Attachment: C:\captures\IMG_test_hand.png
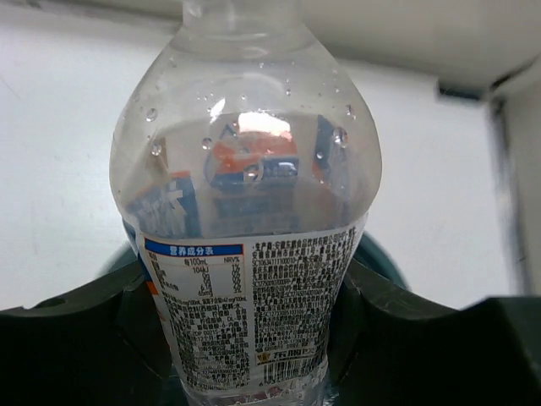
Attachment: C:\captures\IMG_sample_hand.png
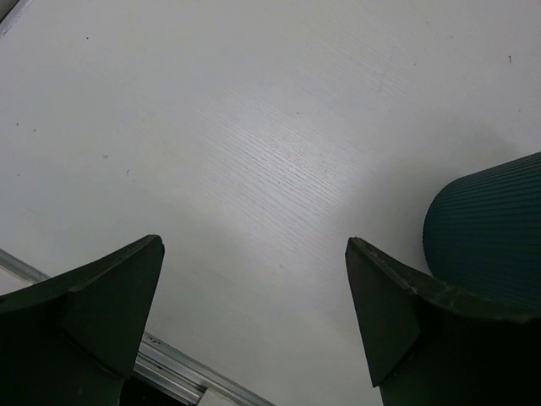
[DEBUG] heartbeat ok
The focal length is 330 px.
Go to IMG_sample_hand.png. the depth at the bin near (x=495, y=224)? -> About 11.1 in
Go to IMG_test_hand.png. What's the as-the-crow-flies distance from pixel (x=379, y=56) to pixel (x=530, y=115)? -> About 13.3 in
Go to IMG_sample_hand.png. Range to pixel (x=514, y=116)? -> About 16.9 in
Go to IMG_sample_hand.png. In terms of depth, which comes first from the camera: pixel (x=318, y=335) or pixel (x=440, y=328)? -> Pixel (x=440, y=328)
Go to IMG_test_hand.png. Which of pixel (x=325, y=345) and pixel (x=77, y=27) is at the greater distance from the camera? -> Pixel (x=77, y=27)
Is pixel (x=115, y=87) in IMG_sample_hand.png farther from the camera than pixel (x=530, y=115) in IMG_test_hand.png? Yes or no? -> No
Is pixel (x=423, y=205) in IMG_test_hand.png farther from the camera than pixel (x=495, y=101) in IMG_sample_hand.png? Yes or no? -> Yes
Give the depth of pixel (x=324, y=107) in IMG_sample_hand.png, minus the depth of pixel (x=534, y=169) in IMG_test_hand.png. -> -9.1 in
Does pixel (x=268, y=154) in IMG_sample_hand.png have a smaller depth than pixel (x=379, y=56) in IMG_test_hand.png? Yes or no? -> Yes
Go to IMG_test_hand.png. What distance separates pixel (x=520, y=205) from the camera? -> About 24.2 in
